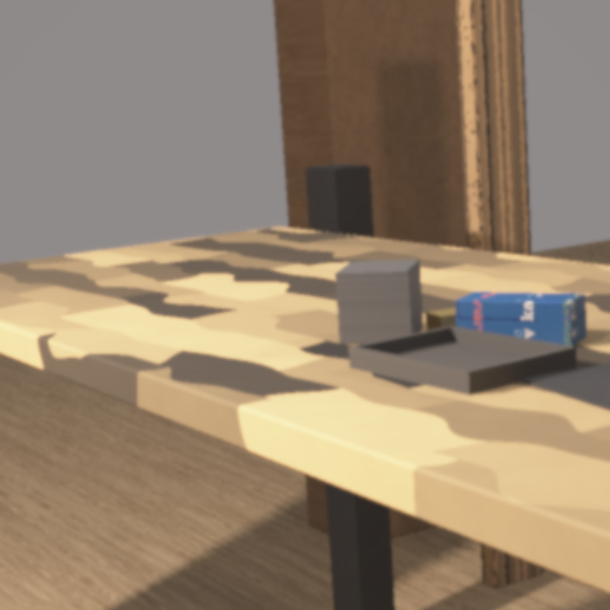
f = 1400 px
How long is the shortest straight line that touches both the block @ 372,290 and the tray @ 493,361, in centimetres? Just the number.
2.9
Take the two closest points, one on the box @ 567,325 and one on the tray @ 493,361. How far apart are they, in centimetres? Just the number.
0.7
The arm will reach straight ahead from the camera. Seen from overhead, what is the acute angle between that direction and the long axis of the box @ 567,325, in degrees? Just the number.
61
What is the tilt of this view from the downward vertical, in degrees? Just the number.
80
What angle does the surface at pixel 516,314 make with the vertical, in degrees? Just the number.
0
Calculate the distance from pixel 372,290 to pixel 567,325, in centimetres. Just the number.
14.3
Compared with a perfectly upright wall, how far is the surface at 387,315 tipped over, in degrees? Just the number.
0
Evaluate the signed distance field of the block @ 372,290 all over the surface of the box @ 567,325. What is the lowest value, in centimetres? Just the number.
3.3
